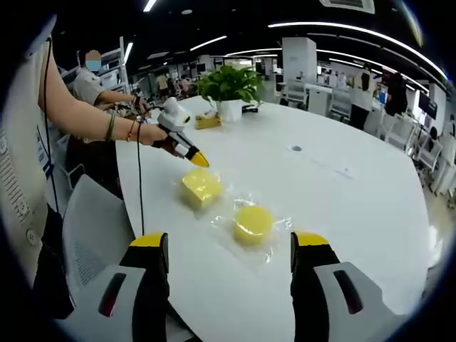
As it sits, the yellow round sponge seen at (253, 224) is four centimetres tall.
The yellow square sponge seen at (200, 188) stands four centimetres high.
